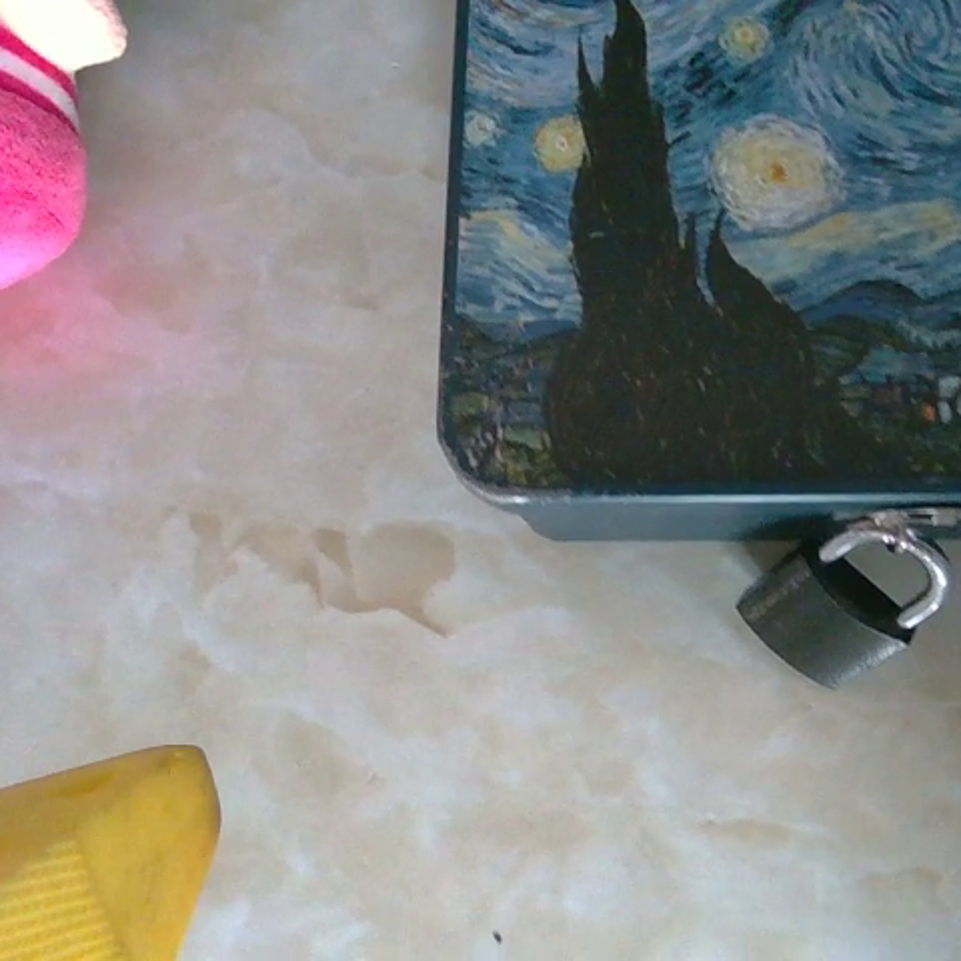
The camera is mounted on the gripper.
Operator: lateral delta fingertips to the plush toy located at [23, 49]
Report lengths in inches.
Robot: Roughly 5.7 in to the left for the plush toy located at [23, 49].
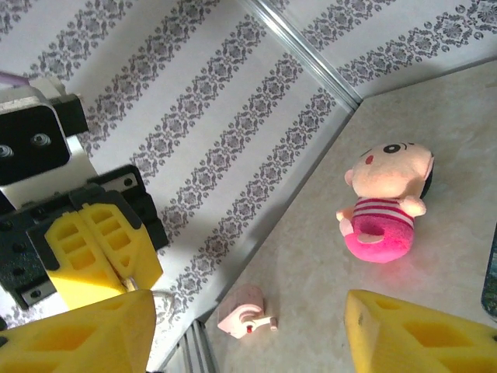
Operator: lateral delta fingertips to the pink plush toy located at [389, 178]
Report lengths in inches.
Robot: Roughly 7.3 in to the right for the pink plush toy located at [389, 178].
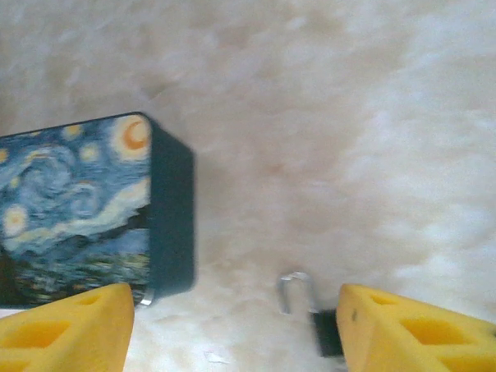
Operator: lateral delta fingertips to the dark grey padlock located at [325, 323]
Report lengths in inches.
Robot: Roughly 2.5 in to the right for the dark grey padlock located at [325, 323].
